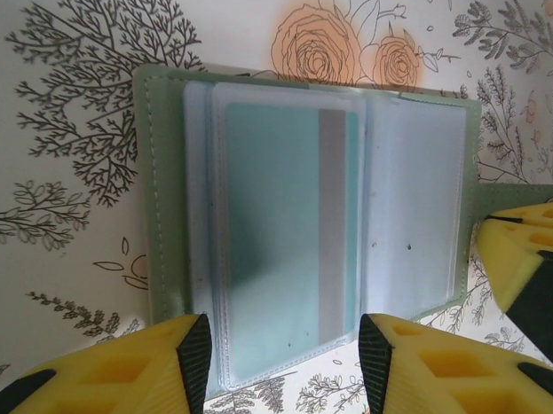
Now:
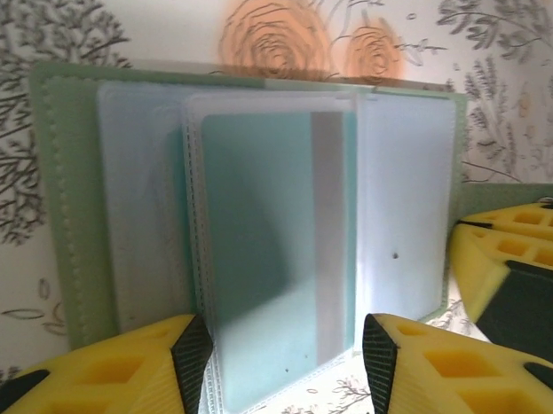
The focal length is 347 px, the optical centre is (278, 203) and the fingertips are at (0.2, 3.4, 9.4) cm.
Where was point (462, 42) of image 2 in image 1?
[474, 52]
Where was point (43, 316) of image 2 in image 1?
[122, 269]
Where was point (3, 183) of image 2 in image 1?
[101, 155]
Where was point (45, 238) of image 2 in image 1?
[129, 203]
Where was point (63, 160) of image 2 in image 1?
[156, 143]
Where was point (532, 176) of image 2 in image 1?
[538, 178]
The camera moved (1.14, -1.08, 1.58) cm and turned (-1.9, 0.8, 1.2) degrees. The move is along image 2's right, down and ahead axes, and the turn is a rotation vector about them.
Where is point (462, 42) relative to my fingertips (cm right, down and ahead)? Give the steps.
Same point in image 1: (474, 52)
Lens distortion: small
With the camera's turn undone = (474, 52) rotated by (1.9, -0.8, -1.2) degrees = (467, 35)
Shift in y = 35 - 42 = -7 px, too small to triangulate
Depth: about 15.5 cm
Right of the camera = (x - centre x) * depth / focal length = (462 - 278) * 15.5 / 347 = 8.2 cm
Down from the camera = (y - centre y) * depth / focal length = (42 - 203) * 15.5 / 347 = -7.2 cm
Offset = (right, down, depth) - fingertips = (8.2, -7.2, 15.5) - (0.2, 3.4, 9.4) = (8.0, -10.6, 6.1) cm
Between the fingers? no
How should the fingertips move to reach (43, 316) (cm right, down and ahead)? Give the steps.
Same point in image 1: (122, 269)
Lens distortion: small
With the camera's turn undone = (122, 269) rotated by (1.9, -0.8, -1.2) degrees = (118, 261)
Shift in x = 118 - 43 = 75 px
Pixels from centre = 118 - 278 = -160 px
Depth = (focal length * move right - pixels from centre * move ahead) / shift = (347 * 1.14 - (-160) * 1.58) / 75 = (395.58 - (-252.8)) / 75 = 648.38 / 75 = 8.6 cm
Right of the camera = (x - centre x) * depth / focal length = (43 - 278) * 8.6 / 347 = -5.8 cm
Down from the camera = (y - centre y) * depth / focal length = (316 - 203) * 8.6 / 347 = 2.8 cm
Offset = (right, down, depth) - fingertips = (-5.8, 2.8, 8.6) - (0.2, 3.4, 9.4) = (-6.0, -0.6, -0.8) cm
Between the fingers? no
